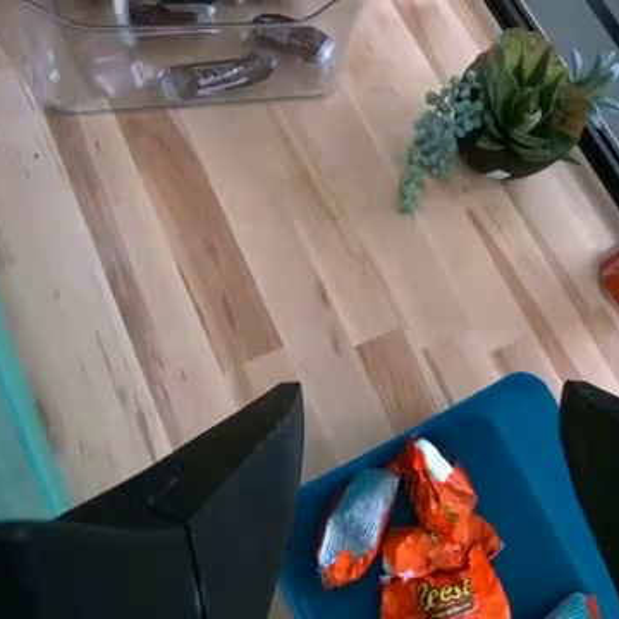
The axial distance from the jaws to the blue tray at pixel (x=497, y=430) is 242 millimeters.
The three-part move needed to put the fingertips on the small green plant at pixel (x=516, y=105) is 76 millimeters to the right, 53 millimeters up and 309 millimeters forward.
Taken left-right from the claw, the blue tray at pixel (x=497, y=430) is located 66 millimeters to the right.
